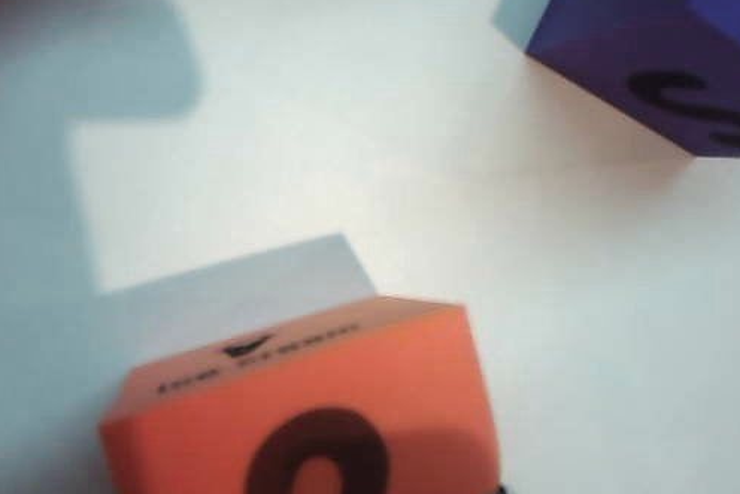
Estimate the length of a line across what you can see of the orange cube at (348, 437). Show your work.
Actual size ≈ 5.0 cm
Endpoints: (103, 437), (496, 437)
Size in the image = 496 − 103 = 393 px
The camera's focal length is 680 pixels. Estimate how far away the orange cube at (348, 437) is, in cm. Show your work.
Depth = focal length × actual size / size in the image = 680 × 5.0 / 393 = 8.7 cm
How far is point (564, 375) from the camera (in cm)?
15.3
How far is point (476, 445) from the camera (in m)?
0.09
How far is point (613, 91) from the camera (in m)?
0.14
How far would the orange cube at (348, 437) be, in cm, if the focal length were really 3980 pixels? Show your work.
Depth = focal length × actual size / size in the image = 3980 × 5.0 / 393 = 50.6 cm
